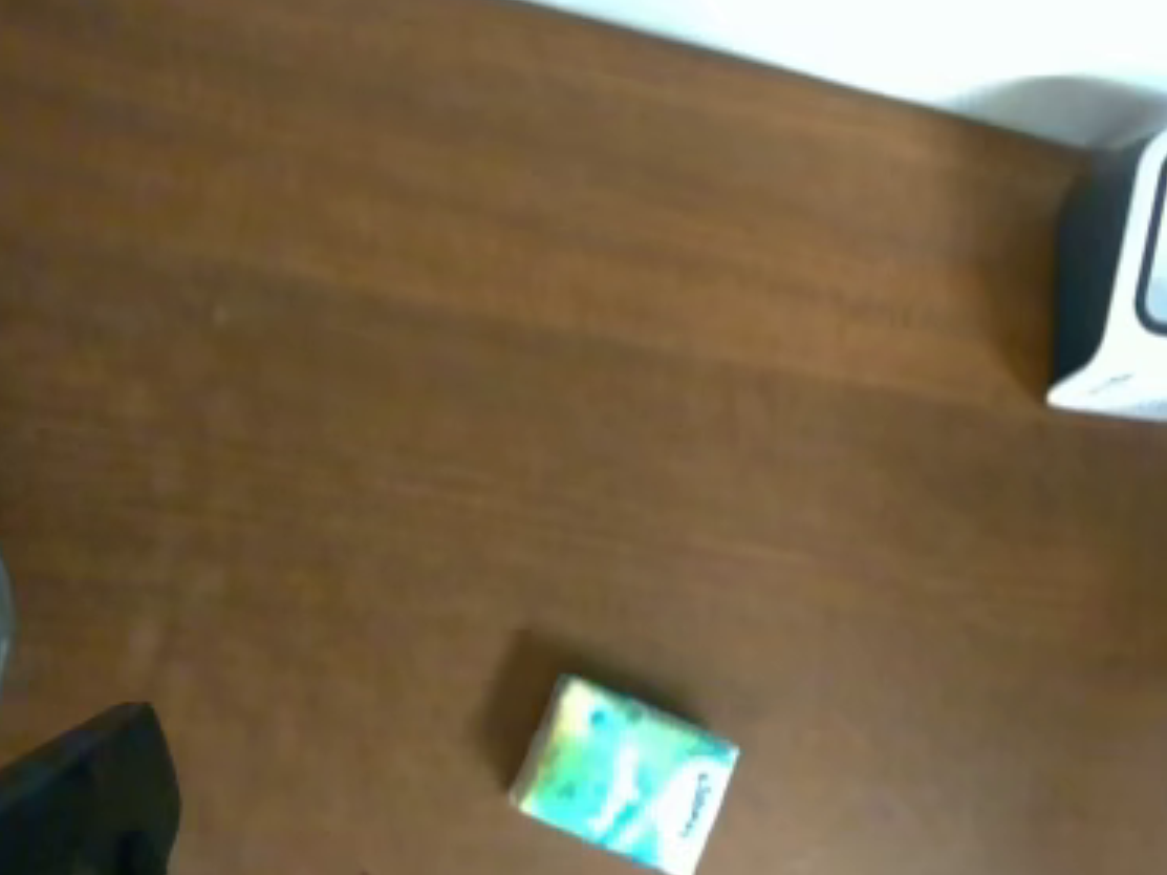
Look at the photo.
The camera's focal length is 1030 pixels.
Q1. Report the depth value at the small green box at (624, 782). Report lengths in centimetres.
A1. It's 38.8 cm away.

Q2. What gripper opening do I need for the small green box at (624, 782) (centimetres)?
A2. Best guess: 7.5 cm.

